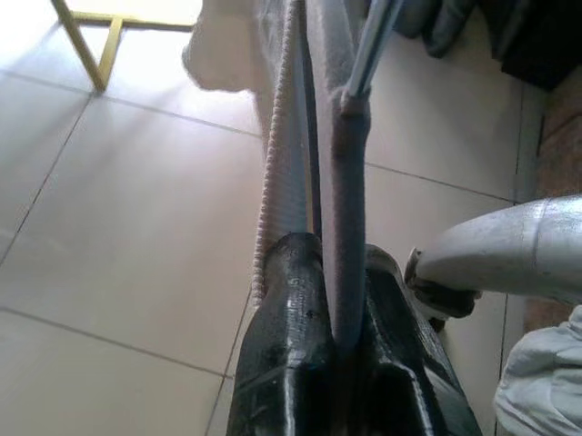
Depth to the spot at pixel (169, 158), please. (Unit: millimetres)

899 millimetres.

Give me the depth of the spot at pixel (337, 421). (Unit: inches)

2.4 inches.

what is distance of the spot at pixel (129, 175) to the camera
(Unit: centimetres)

88.6 centimetres.

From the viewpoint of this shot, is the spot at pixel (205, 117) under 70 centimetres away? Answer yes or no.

No.

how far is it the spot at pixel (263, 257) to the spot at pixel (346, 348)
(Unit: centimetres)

4.2 centimetres.

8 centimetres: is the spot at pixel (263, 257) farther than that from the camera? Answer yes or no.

Yes.

